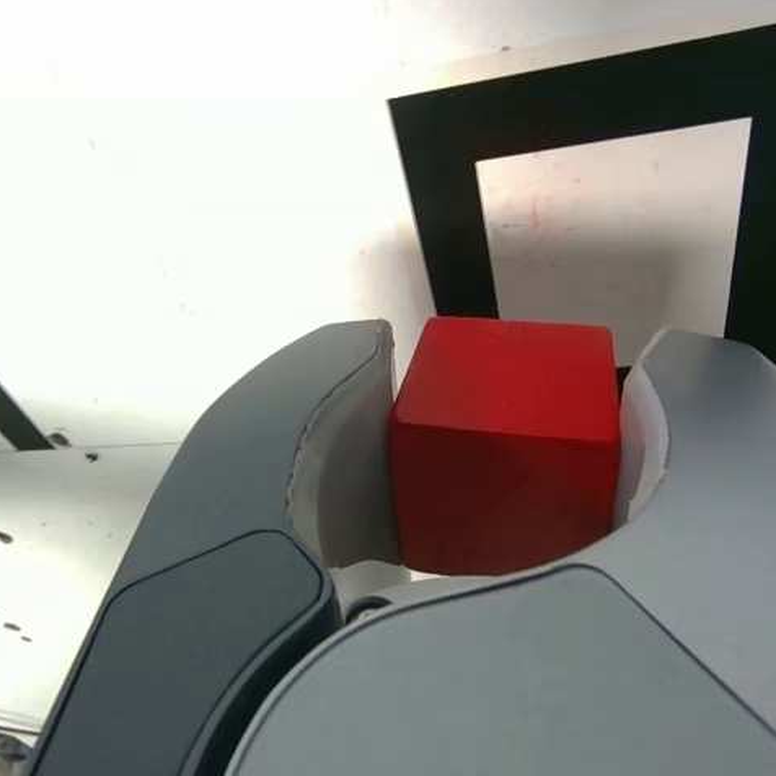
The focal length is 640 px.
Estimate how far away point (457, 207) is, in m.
0.164
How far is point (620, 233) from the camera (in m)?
0.162
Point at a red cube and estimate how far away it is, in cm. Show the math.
Pixel: (504, 418)
Edges: (390, 446), (618, 446)
Span in the image = 618 - 390 = 228 px
True span ~ 3.7 cm
Depth = focal length * true span / span in the image = 640 * 3.7 / 228 = 10.4 cm
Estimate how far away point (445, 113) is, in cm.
14.8
